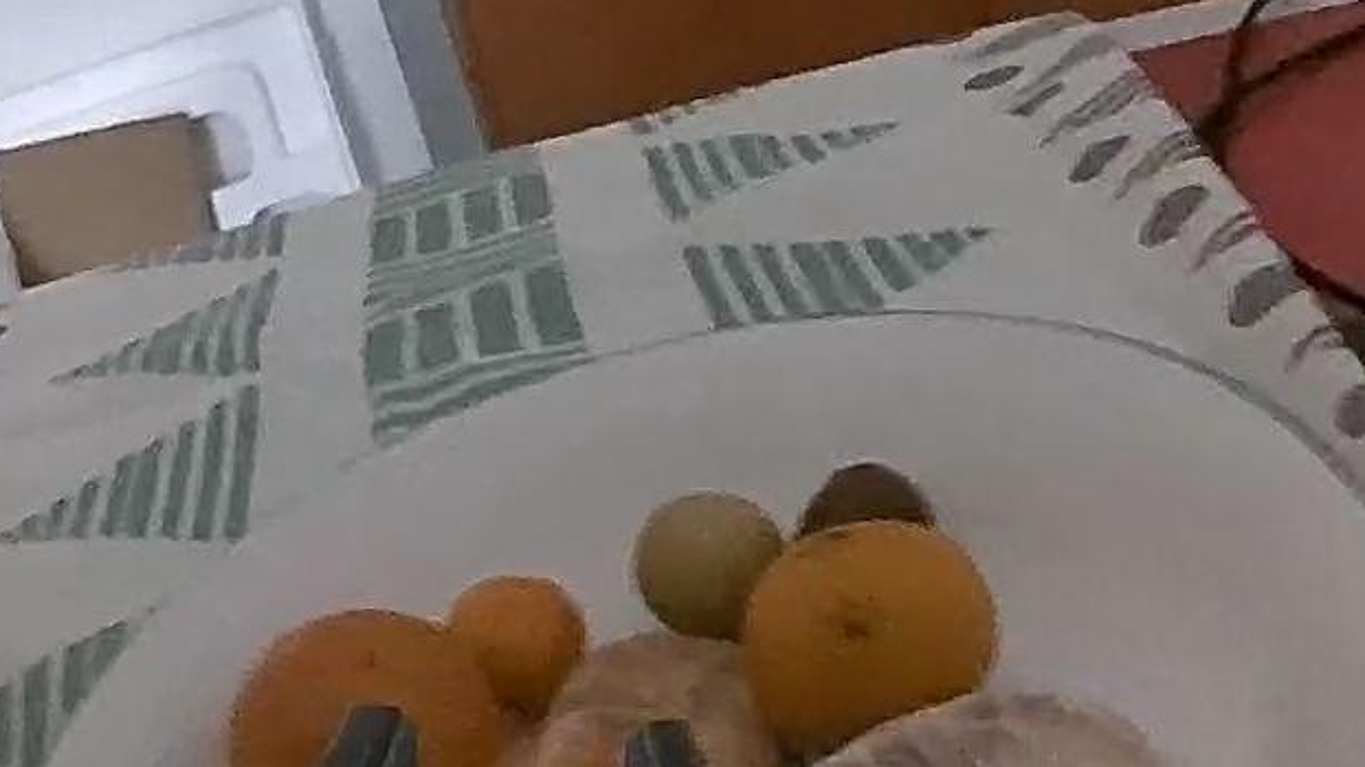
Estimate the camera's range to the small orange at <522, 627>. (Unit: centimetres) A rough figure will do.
27
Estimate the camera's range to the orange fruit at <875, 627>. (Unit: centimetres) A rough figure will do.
23
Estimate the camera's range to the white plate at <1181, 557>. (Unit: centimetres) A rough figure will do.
23
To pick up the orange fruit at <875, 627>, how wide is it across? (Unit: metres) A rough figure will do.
0.04
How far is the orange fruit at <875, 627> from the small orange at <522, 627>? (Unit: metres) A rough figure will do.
0.06
